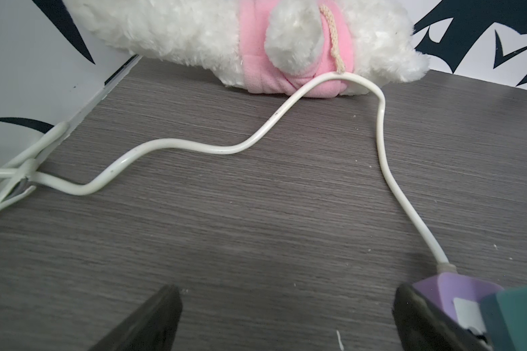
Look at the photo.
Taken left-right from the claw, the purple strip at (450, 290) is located 10.1 cm to the right.
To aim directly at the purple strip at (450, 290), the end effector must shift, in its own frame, down.
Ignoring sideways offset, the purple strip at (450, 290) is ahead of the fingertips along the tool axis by 2.8 cm.
